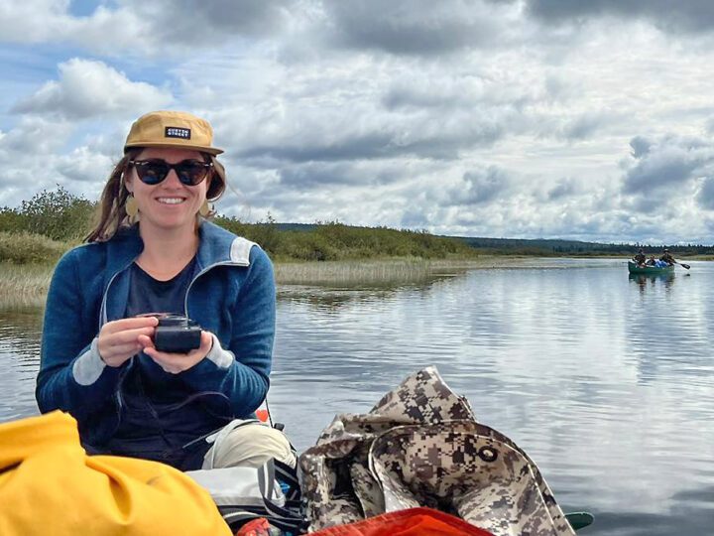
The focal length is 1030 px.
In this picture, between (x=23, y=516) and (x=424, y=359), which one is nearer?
(x=23, y=516)

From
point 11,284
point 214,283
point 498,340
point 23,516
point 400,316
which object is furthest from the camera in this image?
point 11,284

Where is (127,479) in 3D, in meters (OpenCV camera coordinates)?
(-0.53, 0.49, 2.36)

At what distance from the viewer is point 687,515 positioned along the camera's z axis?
6176 millimetres

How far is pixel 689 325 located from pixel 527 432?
1582 centimetres

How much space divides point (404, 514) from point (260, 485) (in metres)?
0.55

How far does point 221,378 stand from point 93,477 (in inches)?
40.7

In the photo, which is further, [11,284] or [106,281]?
[11,284]

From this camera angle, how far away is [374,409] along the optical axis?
321 cm

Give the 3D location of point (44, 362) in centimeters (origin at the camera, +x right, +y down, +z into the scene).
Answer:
(-110, 33, 360)

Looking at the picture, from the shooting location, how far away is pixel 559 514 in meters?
2.87

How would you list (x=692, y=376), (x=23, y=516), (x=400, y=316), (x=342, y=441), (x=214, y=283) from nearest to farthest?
(x=23, y=516) < (x=342, y=441) < (x=214, y=283) < (x=692, y=376) < (x=400, y=316)

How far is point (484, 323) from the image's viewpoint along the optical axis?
2311 centimetres

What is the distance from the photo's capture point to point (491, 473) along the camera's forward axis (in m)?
2.98

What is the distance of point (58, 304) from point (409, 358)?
12.3 meters

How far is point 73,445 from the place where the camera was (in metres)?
2.44

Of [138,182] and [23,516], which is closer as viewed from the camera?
[23,516]

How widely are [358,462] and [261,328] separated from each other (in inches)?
30.6

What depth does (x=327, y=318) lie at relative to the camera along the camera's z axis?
914 inches

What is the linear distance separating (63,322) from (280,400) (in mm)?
7487

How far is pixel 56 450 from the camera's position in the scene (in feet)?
7.80

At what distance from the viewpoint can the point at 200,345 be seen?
124 inches

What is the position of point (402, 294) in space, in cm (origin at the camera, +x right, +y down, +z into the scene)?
(149, 87, 3394)
